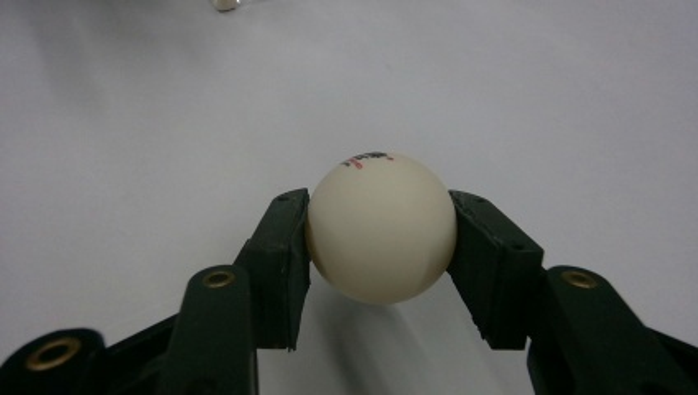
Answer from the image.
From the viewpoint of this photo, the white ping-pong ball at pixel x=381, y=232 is 6.8 centimeters away.
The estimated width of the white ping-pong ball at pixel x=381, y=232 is 3.1 centimeters.
